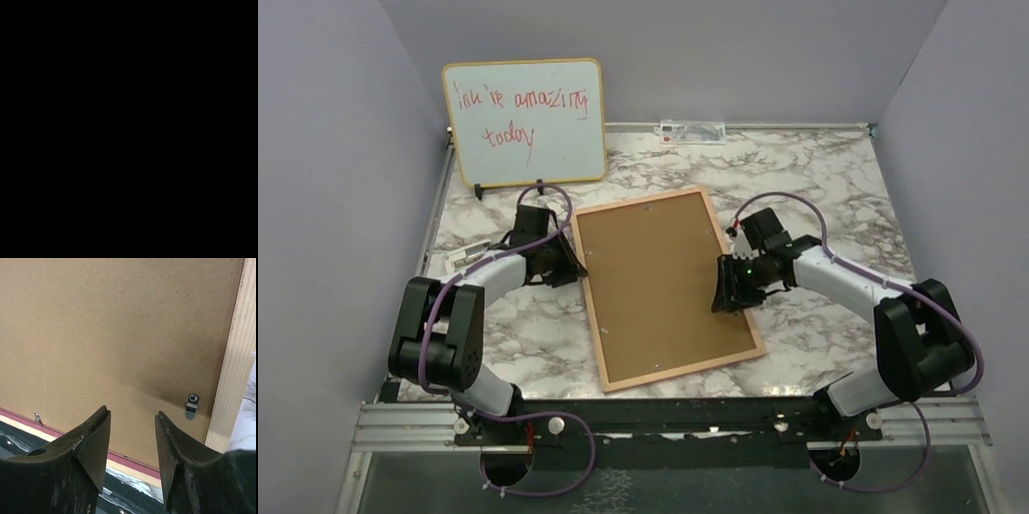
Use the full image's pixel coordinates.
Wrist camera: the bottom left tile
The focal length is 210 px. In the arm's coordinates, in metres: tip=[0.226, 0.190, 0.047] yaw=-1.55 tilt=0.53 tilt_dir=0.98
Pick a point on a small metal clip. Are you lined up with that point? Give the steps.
Small metal clip: pixel (192, 407)
Going straight down, the gripper lands at: (148, 394)
Offset right in the image ≈ 0.036 m
Offset up in the image ≈ -0.001 m
Image right, in the arm's axes = (cos(yaw), sin(yaw)) = (cos(-1.55), sin(-1.55)) = (0.021, -1.000)
Image up, in the arm's axes = (-sin(yaw), cos(yaw)) = (1.000, 0.021)
Move = offset right × image right + offset up × image up = 0.036 × (0.021, -1.000) + (-0.001) × (1.000, 0.021) = (0.000, -0.036) m
Target = tip + move = (0.226, 0.190) + (0.000, -0.036) = (0.226, 0.154) m
Length of the move = √(0.000² + (-0.036)²) = 0.036 m
Lined up (within 0.02 m)? 0.036 ≥ 0.02, so no
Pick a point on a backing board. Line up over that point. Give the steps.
Backing board: pixel (102, 328)
Going straight down, the gripper lands at: (148, 394)
Offset right in the image ≈ -0.037 m
Offset up in the image ≈ 0.051 m
Image right, in the arm's axes = (cos(yaw), sin(yaw)) = (cos(-1.55), sin(-1.55)) = (0.021, -1.000)
Image up, in the arm's axes = (-sin(yaw), cos(yaw)) = (1.000, 0.021)
Move = offset right × image right + offset up × image up = -0.037 × (0.021, -1.000) + 0.051 × (1.000, 0.021) = (0.050, 0.038) m
Target = tip + move = (0.226, 0.190) + (0.050, 0.038) = (0.276, 0.228) m
Length of the move = √(0.050² + 0.038²) = 0.063 m
Lined up before the move (within 0.02 m)? 0.063 ≥ 0.02, so no
